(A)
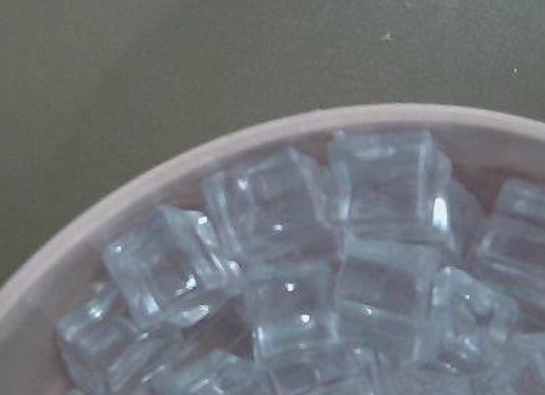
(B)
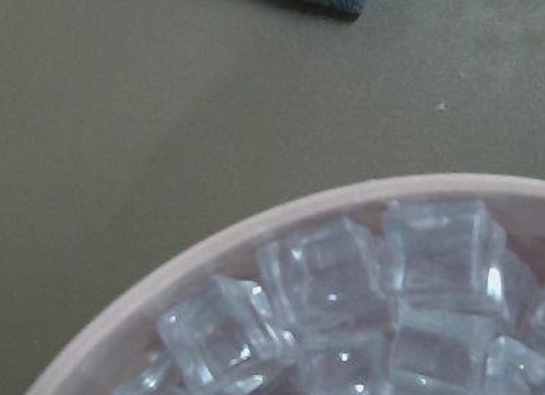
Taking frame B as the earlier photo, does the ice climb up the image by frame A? yes
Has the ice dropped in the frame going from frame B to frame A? no
